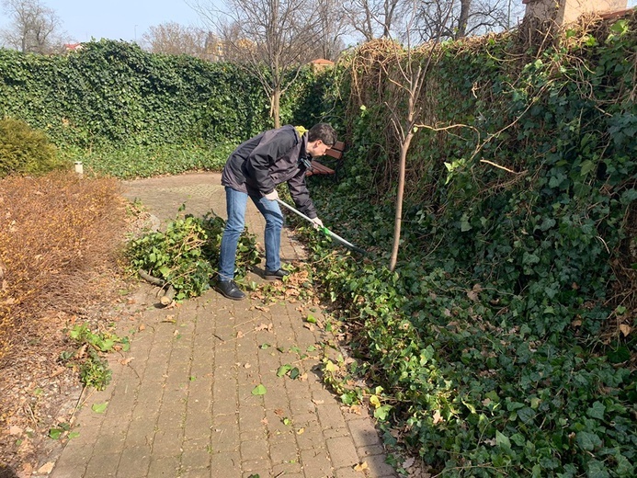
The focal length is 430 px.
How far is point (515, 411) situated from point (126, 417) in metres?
2.47

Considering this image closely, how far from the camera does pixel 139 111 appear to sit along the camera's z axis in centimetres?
1138

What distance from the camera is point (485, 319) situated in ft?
11.4

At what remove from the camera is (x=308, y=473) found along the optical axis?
8.09ft

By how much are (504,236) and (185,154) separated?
958cm

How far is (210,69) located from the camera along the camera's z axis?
11734 mm

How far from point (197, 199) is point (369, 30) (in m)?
7.00

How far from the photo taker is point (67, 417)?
2.82 meters

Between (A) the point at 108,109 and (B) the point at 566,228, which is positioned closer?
(B) the point at 566,228

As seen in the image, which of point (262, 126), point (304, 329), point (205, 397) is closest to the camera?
point (205, 397)

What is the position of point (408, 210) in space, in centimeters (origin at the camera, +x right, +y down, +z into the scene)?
(114, -37, 540)

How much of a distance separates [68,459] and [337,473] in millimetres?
1587

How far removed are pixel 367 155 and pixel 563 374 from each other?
193 inches

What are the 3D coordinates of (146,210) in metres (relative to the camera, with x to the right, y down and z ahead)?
(-2.85, -0.48, 7.08)

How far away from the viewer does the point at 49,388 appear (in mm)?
3025

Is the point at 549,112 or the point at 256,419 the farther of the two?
the point at 549,112

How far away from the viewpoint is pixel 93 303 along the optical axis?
409 cm

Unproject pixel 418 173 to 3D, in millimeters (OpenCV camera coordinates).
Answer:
(1295, -850, 5527)

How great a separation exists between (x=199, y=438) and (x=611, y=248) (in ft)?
10.1

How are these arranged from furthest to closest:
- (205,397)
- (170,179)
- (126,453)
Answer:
1. (170,179)
2. (205,397)
3. (126,453)

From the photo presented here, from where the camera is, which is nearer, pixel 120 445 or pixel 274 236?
pixel 120 445

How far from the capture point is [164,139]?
11.9 m

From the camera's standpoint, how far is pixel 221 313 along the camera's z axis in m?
4.09
